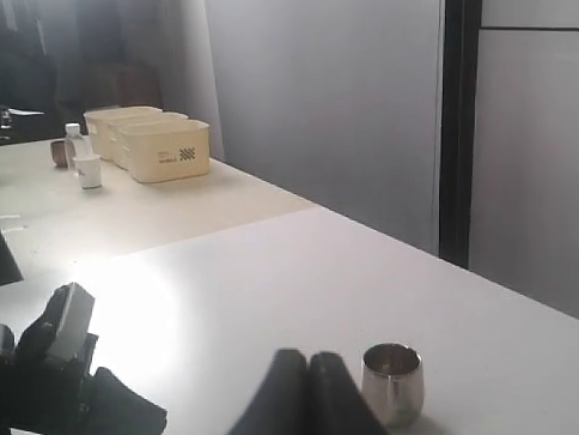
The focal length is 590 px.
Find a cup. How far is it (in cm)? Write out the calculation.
Position in the image: (391, 384)
Edges: (392, 343), (392, 427)
Size in pixels = 427 - 343 = 84 px
True size ~ 9.3 cm
Distance from the camera = focal length * true size / size in pixels = 590 * 9.3 / 84 = 65.3 cm
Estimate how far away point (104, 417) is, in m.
0.512
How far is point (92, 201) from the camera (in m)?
1.632
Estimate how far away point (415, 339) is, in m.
0.849
